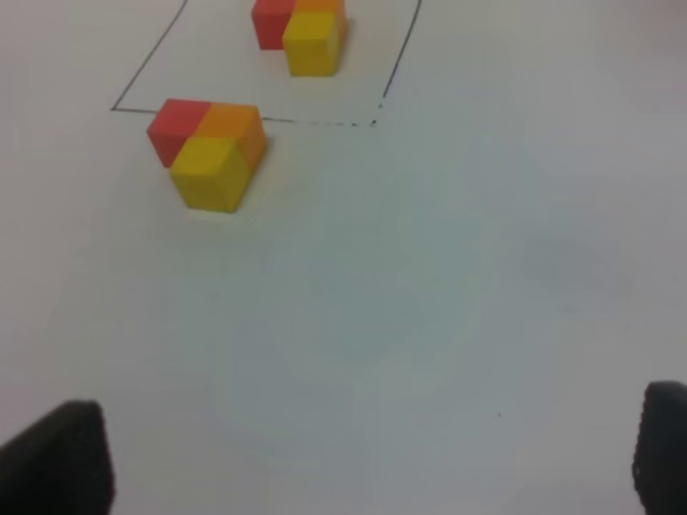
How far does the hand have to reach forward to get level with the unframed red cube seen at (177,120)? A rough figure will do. Approximately 0.42 meters.
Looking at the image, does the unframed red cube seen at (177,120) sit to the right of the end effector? No.
